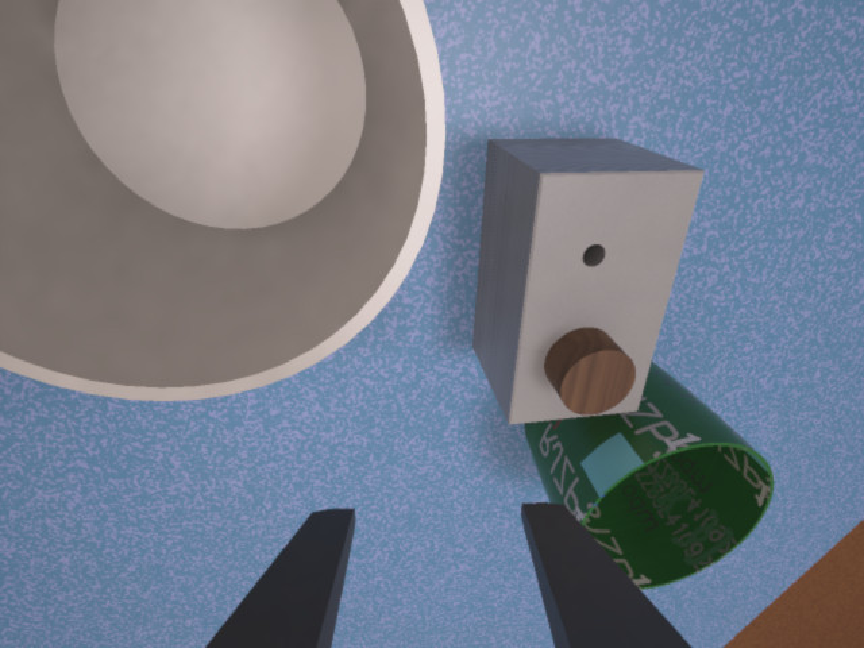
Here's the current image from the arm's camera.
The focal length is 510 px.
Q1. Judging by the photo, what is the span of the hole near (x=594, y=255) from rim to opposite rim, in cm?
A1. 0.6

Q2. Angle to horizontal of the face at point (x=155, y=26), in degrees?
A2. 0

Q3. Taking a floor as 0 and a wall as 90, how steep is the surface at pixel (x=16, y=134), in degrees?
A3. 86

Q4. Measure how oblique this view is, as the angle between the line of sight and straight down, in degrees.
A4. 31

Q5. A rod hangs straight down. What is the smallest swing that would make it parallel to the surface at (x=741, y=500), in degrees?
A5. 1

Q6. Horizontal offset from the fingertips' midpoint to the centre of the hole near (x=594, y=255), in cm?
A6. 5.8

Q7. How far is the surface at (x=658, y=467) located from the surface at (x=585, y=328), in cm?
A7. 10.4

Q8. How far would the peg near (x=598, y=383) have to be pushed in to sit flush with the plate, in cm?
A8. 1.1

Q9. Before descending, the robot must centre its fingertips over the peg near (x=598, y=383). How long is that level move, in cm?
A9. 4.5

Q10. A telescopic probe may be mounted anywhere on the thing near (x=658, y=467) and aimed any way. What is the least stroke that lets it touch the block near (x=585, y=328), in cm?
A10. 0.5

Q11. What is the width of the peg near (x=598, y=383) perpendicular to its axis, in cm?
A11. 1.9

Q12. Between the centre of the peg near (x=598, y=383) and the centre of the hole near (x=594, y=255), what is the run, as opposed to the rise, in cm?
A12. 2.9

